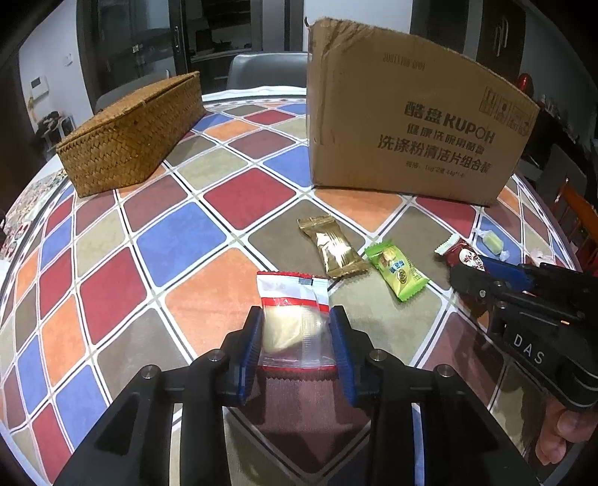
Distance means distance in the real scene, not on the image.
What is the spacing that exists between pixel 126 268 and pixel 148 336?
0.067 metres

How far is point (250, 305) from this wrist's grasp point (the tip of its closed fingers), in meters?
0.029

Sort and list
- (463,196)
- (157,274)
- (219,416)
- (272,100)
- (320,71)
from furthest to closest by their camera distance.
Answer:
(272,100) > (463,196) > (157,274) > (320,71) > (219,416)

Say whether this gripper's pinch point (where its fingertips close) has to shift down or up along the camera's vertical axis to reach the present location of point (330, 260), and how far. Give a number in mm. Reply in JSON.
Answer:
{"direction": "up", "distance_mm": 30}

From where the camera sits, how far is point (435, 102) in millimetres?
123

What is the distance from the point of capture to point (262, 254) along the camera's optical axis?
0.532 ft

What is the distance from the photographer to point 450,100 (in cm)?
11.8

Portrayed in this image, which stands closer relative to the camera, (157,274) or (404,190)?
(157,274)

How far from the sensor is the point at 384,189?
20.2 cm

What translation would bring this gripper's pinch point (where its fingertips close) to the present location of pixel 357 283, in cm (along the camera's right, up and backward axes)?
(4.1, 1.5, -1.8)

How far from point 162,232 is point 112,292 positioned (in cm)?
6.8

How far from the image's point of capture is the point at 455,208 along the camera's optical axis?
20.1 centimetres

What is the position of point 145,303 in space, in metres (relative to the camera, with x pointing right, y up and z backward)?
(-0.106, -0.035, -0.134)

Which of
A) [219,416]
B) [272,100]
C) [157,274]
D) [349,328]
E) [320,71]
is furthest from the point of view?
[272,100]

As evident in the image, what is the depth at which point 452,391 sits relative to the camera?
5.3 centimetres

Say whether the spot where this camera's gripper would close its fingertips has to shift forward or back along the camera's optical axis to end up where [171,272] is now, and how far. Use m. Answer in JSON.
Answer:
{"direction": "forward", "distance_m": 0.020}

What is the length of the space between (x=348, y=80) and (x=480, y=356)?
0.212m

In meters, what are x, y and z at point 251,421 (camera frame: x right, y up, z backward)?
(-0.023, -0.088, -0.096)

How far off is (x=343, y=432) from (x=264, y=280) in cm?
9.9

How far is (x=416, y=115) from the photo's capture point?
0.136 m

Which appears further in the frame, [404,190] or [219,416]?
[404,190]

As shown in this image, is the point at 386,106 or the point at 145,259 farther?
the point at 145,259

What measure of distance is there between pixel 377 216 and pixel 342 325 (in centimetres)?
11.8

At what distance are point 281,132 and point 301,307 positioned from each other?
0.260 meters

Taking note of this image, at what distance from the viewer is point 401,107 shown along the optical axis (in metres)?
0.133

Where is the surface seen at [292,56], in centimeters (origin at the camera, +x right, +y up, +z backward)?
(-0.9, 55.0, -46.3)

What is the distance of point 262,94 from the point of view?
44.1 cm
